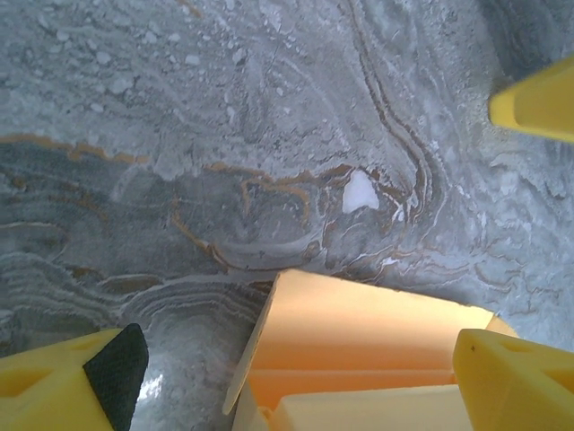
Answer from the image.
(1) Of the spot at 340,385 and the spot at 471,115, which one is farther from the camera?
A. the spot at 471,115
B. the spot at 340,385
Solution: A
(2) Of the spot at 148,188 and the spot at 420,179, which one is farther from the camera?
A. the spot at 148,188
B. the spot at 420,179
Solution: B
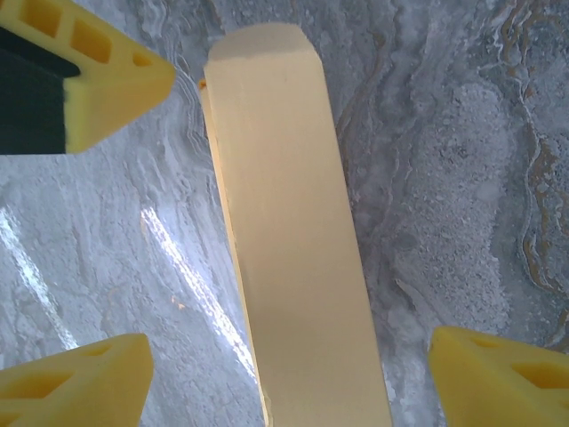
(3) Of the spot at 242,92 and the spot at 381,188, which one is farther from the camera?
A. the spot at 381,188
B. the spot at 242,92
Solution: A
(4) Of the spot at 148,252 and the spot at 505,32, which one is farther from the camera?
A. the spot at 148,252
B. the spot at 505,32
Solution: A
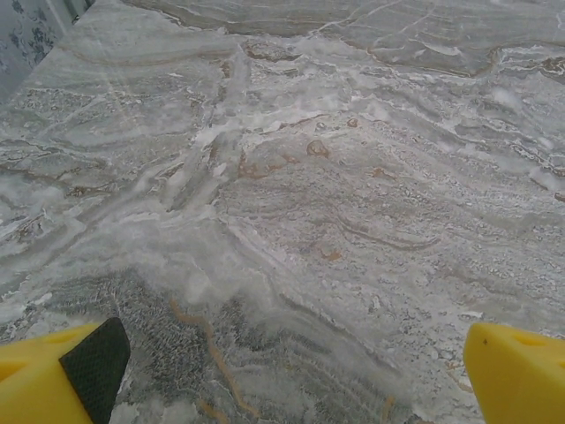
(5) Of the spot at 406,261 and the spot at 369,49, which one is farther from the camera?
A. the spot at 406,261
B. the spot at 369,49
Solution: B
(6) Of the spot at 407,404 and the spot at 224,298, which one is farther from the camera?
A. the spot at 407,404
B. the spot at 224,298
Solution: B
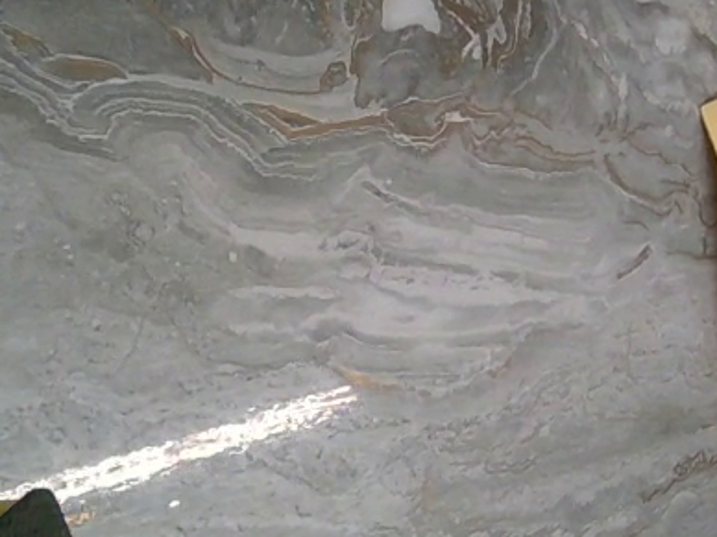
(7) Of the spot at 243,238 and the spot at 673,69, which one is farther from the camera?
A. the spot at 243,238
B. the spot at 673,69
Solution: B
(8) Of the spot at 196,429 and the spot at 457,399, which one is farther from the camera?
A. the spot at 196,429
B. the spot at 457,399
Solution: B
